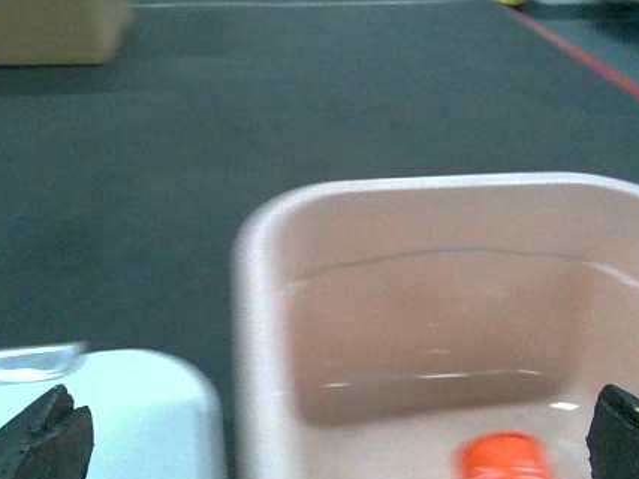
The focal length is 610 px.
Query: Estimate how far from the lens the spot at pixel (361,190) is. Answer in a sentence.
Result: The spot at pixel (361,190) is at a depth of 31.3 cm.
Query: Tell me the distance between the spot at pixel (419,244) and the spot at pixel (389,367). Answer in a sentence.
Result: The distance from the spot at pixel (419,244) to the spot at pixel (389,367) is 8.6 cm.
Query: depth check: the spot at pixel (14,297) vs the spot at pixel (115,386), which is farther
Answer in a sentence.
Result: Checking the spot at pixel (14,297) against the spot at pixel (115,386), the farther from the camera turns out to be the spot at pixel (14,297).
Query: Looking at this photo, what's the depth of the spot at pixel (419,244)? Answer in a sentence.
Result: The range from the camera to the spot at pixel (419,244) is 33.4 cm.
Query: Checking: how far is the spot at pixel (235,157) from the spot at pixel (115,386)? Answer in a sentence.
Result: Going straight from the spot at pixel (235,157) to the spot at pixel (115,386) covers 35.7 cm.
Query: Please tell me the depth of the spot at pixel (389,367) as seen from the camera. Tell me briefly.
Result: The depth of the spot at pixel (389,367) is 37.2 cm.
Query: Which one's further back, the spot at pixel (235,157) or the spot at pixel (276,226)? Answer in a sentence.
Result: Out of the spot at pixel (235,157) and the spot at pixel (276,226), the one further from the camera is the spot at pixel (235,157).
